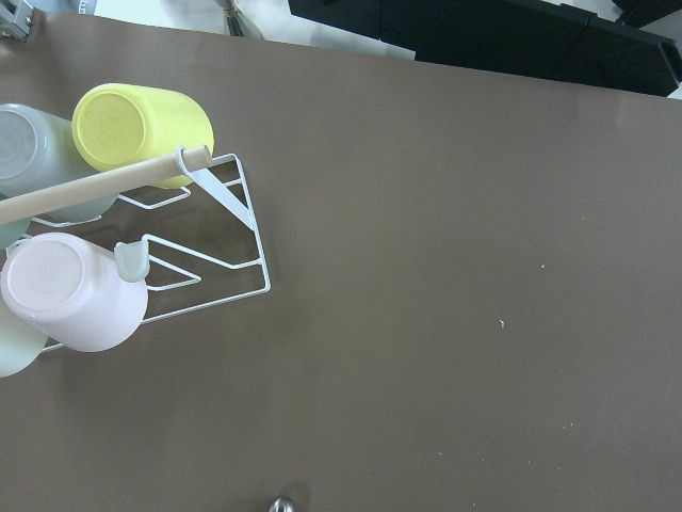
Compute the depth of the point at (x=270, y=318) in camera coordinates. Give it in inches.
Close to 17.7 inches.
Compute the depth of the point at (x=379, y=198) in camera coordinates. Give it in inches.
Close to 18.1 inches.
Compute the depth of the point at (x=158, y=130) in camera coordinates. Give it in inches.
Close to 12.5 inches.
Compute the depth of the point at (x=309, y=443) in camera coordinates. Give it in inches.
Close to 17.0 inches.
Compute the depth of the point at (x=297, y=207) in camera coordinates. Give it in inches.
Close to 18.2 inches.
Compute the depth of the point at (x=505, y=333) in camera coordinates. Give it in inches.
Close to 17.3 inches.
